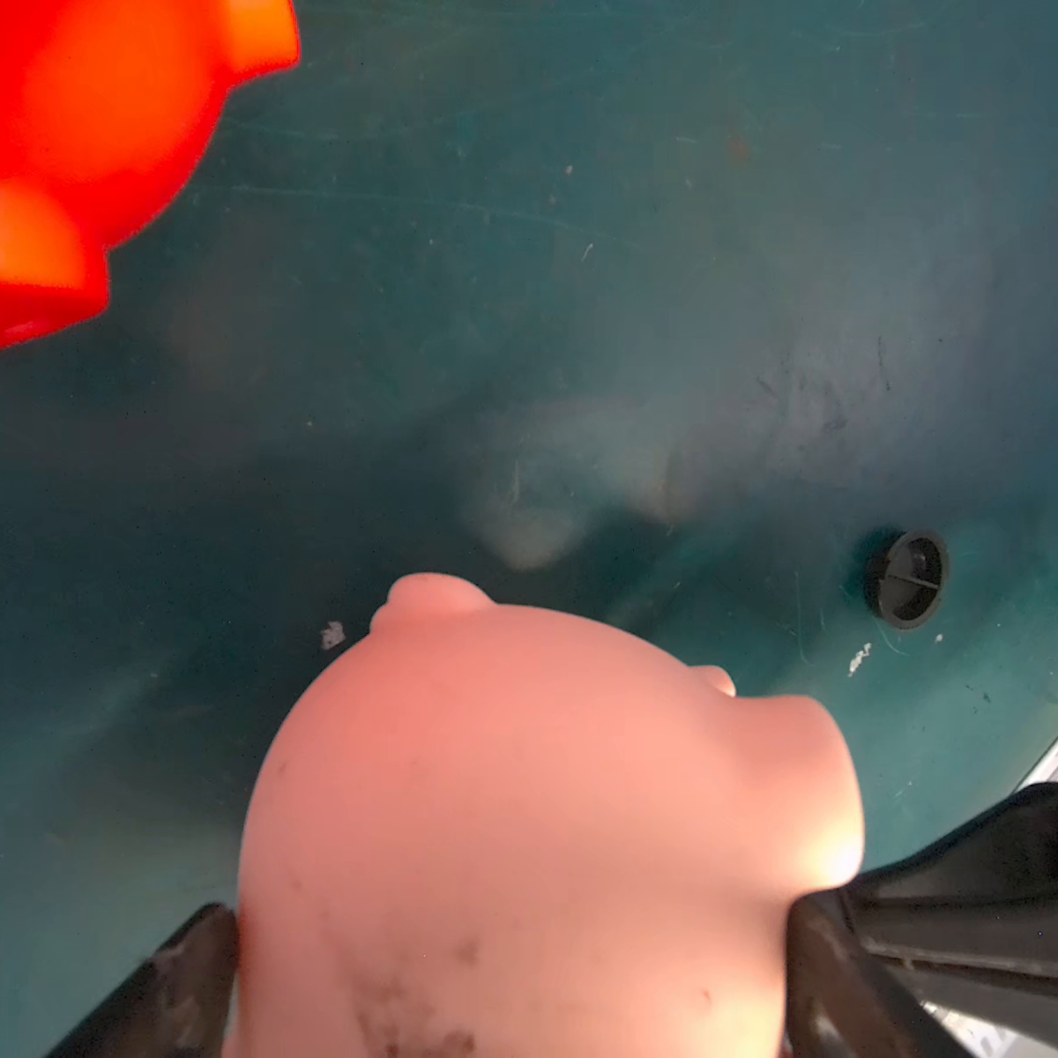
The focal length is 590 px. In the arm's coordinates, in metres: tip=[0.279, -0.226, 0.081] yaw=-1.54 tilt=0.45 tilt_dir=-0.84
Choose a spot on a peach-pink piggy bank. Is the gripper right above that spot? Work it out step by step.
Peach-pink piggy bank: pixel (539, 839)
Where the gripper would land: (505, 881)
Offset right in the image ≈ 0.000 m
Offset up in the image ≈ 0.015 m
Image right, in the arm's axes = (cos(yaw), sin(yaw)) = (cos(-1.54), sin(-1.54)) = (0.031, -1.000)
Image up, in the arm's axes = (-sin(yaw), cos(yaw)) = (1.000, 0.031)
Move = offset right · image right + offset up · image up = 0.000 · (0.031, -1.000) + 0.015 · (1.000, 0.031) = (0.015, 0.000) m
New position = tip + move = (0.279, -0.226) + (0.015, 0.000) = (0.294, -0.226) m
Length of the move = √(0.015² + 0.000²) = 0.015 m
Lined up (within 0.02 m)? 0.015 < 0.02, so yes
